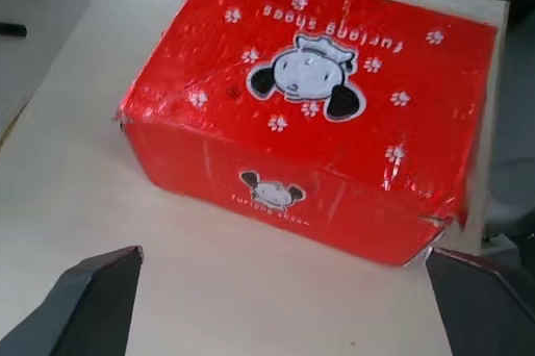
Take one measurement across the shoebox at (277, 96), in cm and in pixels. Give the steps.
True size ≈ 19.6 cm
Opposite edges: (144, 68), (479, 140)
Apparent size = √((479 − 144)² + (140 − 68)²) = 343 px
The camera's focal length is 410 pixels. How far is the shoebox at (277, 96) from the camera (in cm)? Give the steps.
Distance from the camera = focal length × true size ÷ apparent size = 410 × 19.6 ÷ 343 = 23.4 cm
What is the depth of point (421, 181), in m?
0.212
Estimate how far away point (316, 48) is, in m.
0.244
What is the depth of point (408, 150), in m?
0.218
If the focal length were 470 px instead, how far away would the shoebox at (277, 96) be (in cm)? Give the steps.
Distance from the camera = focal length × true size ÷ apparent size = 470 × 19.6 ÷ 343 = 26.9 cm
